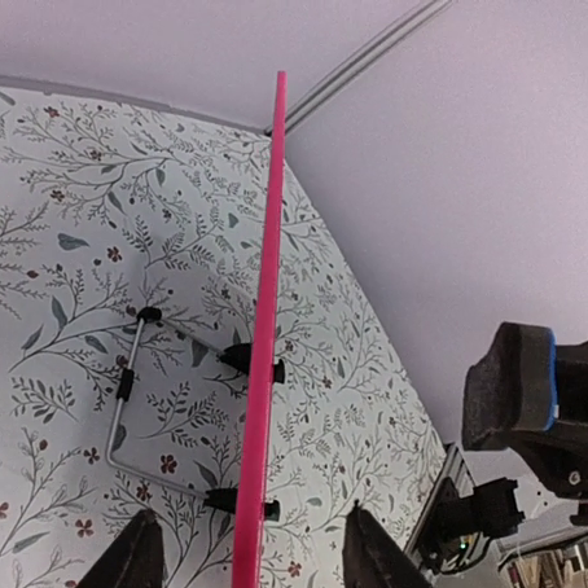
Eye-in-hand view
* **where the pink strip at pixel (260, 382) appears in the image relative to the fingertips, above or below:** above
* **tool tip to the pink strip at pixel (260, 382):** 4.8 cm
